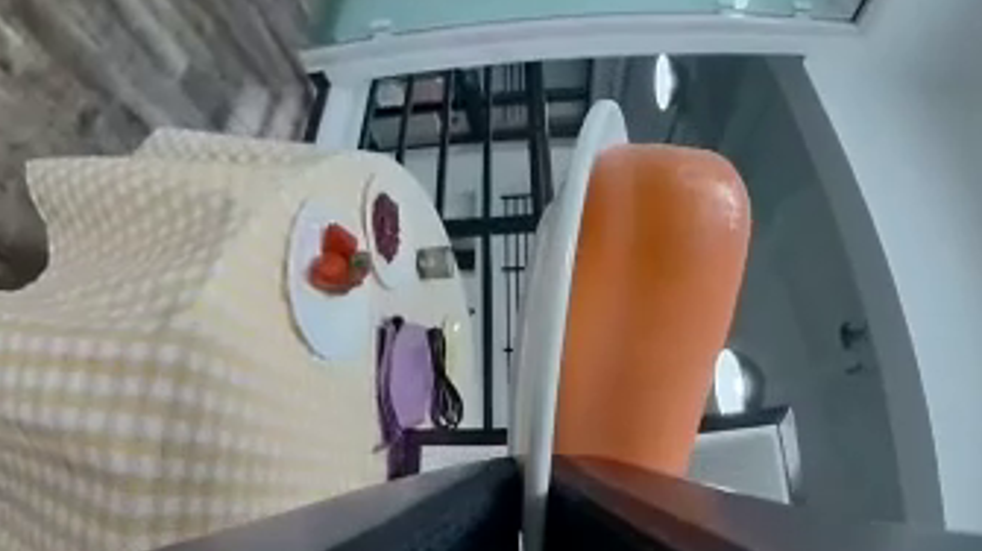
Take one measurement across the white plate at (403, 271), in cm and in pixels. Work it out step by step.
True size ~ 14.4 cm
Edges: (375, 174), (396, 289)
Apparent size = sqrt((396 - 375)**2 + (289 - 174)**2) = 117 px
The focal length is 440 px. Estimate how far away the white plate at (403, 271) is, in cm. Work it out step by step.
Depth = focal length * true size / apparent size = 440 * 14.4 / 117 = 54.2 cm
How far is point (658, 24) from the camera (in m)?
1.44
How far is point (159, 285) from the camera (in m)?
0.23
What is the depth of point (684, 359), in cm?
11.2
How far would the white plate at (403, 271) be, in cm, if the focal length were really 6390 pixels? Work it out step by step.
Depth = focal length * true size / apparent size = 6390 * 14.4 / 117 = 786.5 cm
